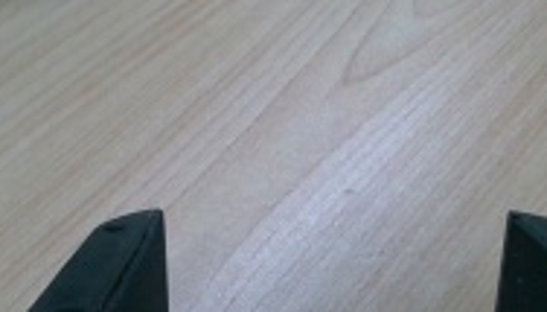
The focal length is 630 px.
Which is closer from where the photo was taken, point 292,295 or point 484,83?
point 292,295

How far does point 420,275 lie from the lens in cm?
12.7

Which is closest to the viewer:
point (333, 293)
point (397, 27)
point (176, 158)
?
point (333, 293)

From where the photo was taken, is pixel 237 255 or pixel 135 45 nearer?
pixel 237 255

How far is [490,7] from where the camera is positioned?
17.5cm

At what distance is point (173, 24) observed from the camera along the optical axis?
0.597 feet

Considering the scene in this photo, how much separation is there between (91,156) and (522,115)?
10.3cm

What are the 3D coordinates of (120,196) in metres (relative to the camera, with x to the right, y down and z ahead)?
(-0.035, 0.010, 0.146)

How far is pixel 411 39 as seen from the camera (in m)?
0.170

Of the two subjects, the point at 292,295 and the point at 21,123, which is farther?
the point at 21,123

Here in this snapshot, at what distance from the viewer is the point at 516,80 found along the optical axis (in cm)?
15.8

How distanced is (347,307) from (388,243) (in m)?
0.017

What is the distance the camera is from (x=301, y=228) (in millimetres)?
137

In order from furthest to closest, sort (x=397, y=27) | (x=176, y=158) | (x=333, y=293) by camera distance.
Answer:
(x=397, y=27) → (x=176, y=158) → (x=333, y=293)

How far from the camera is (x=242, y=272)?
131mm

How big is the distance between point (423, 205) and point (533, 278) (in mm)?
51

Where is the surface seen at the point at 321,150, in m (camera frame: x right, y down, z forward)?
(0.011, -0.001, 0.149)

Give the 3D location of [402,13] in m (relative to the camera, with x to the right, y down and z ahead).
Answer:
(0.035, -0.038, 0.176)

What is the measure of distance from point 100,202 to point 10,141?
3.3 cm

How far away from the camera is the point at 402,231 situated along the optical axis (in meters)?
0.134

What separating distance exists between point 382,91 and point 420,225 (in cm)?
4.0

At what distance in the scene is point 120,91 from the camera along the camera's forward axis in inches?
6.57

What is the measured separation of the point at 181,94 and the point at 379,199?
0.193 ft
